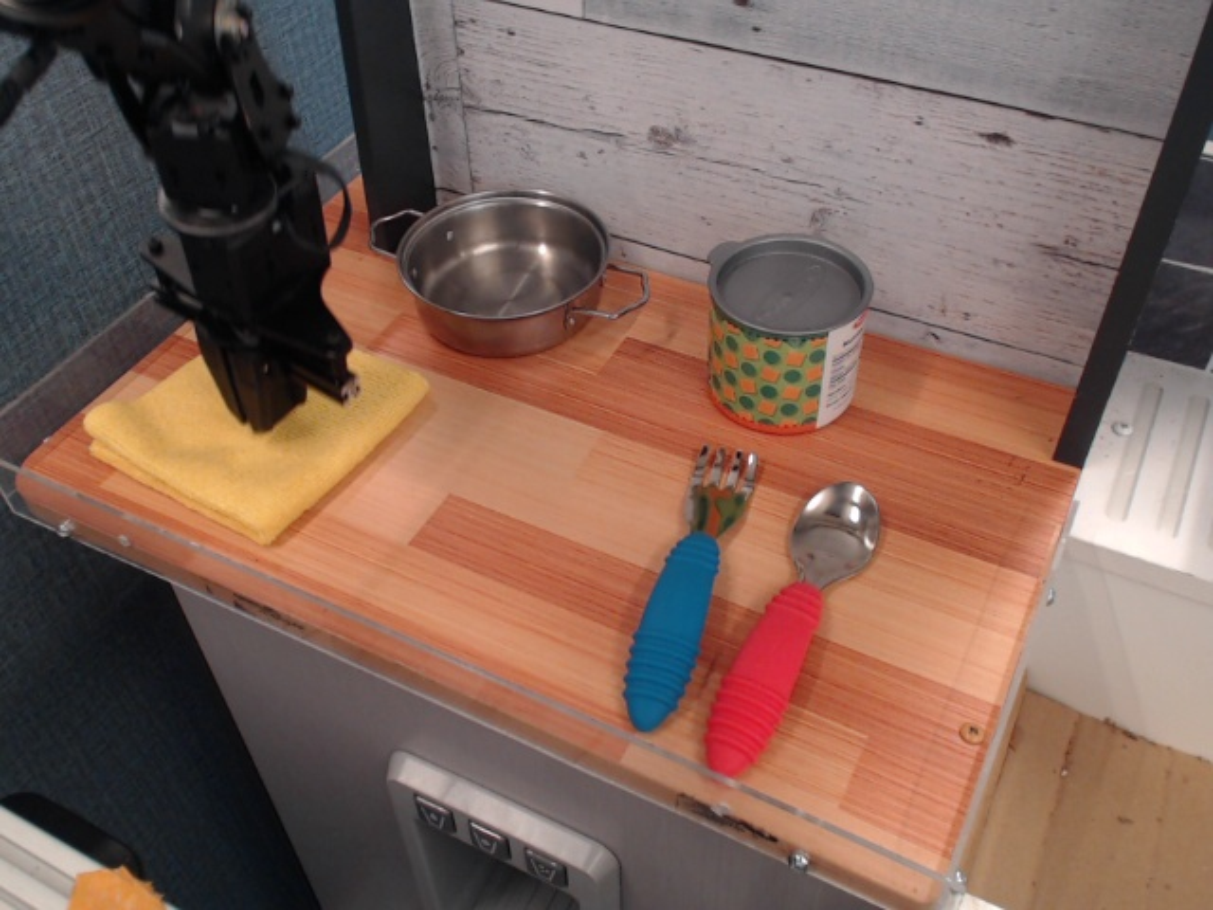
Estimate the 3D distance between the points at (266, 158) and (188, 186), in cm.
2.9
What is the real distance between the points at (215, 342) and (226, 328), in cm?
0.7
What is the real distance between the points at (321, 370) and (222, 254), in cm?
5.7
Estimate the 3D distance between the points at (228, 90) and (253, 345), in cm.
9.8
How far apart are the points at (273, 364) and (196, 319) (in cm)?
3.6
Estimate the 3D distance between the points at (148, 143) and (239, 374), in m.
0.112
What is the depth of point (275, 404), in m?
0.465
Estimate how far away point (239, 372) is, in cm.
47.5
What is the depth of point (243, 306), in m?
0.427
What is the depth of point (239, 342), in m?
0.466
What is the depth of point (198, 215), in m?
0.398
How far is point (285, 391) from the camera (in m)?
0.478
